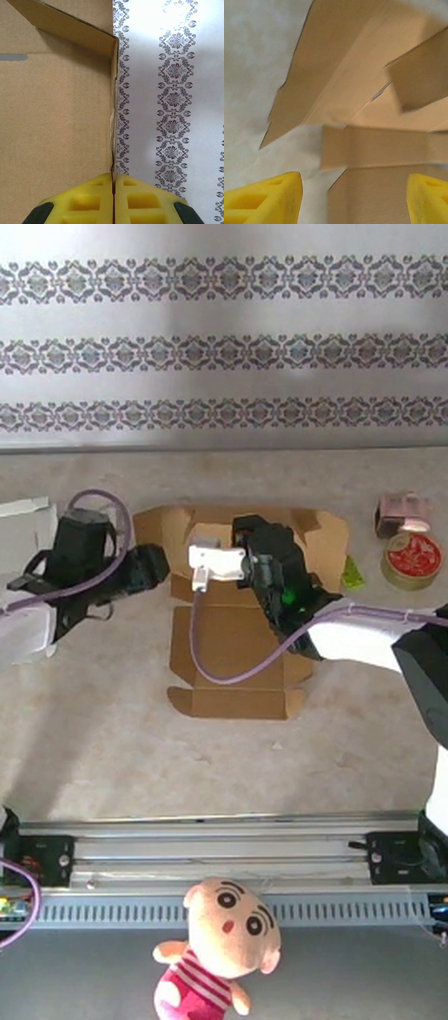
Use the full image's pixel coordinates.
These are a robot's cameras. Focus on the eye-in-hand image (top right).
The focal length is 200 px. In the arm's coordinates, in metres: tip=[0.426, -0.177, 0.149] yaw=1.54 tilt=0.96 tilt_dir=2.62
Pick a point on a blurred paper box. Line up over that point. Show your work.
Blurred paper box: pixel (361, 87)
Where the gripper would land: (279, 182)
Gap right in the image ~ 0.040 m
Gap up in the image ~ 0.080 m
Image right, in the arm's axes = (cos(yaw), sin(yaw)) = (cos(1.54), sin(1.54)) = (0.031, 1.000)
Image up, in the arm's axes = (-sin(yaw), cos(yaw)) = (-1.000, 0.031)
Move = gap right * image right + gap up * image up = 0.040 * (0.031, 1.000) + 0.080 * (-1.000, 0.031) = (-0.079, 0.042) m
Target = tip + move = (0.426, -0.177) + (-0.079, 0.042) = (0.347, -0.135) m
Distance to move = sqrt((-0.079)**2 + 0.042**2) = 0.089 m
Lined up before the move (within 0.02 m)? 0.089 >= 0.02, so no
